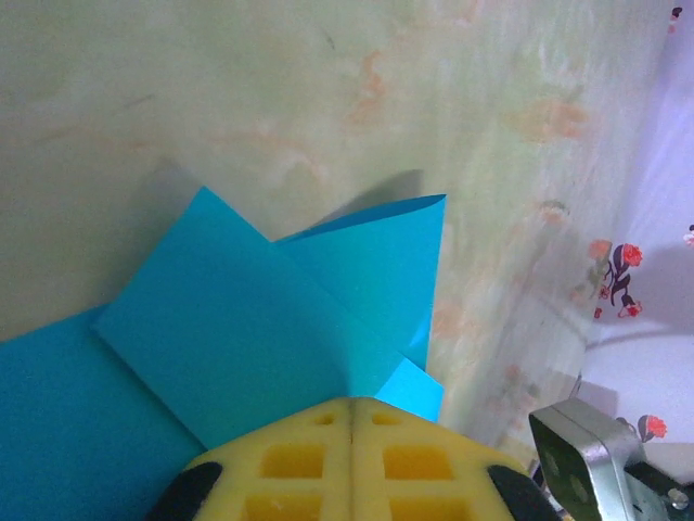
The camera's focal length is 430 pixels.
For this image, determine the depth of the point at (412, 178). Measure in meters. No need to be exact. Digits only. 0.10
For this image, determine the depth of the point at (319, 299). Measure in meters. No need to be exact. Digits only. 0.08
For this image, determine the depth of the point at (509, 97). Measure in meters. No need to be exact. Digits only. 0.14
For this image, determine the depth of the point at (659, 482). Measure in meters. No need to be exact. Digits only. 0.15
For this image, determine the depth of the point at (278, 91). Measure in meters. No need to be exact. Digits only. 0.06
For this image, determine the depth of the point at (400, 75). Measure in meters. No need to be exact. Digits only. 0.09
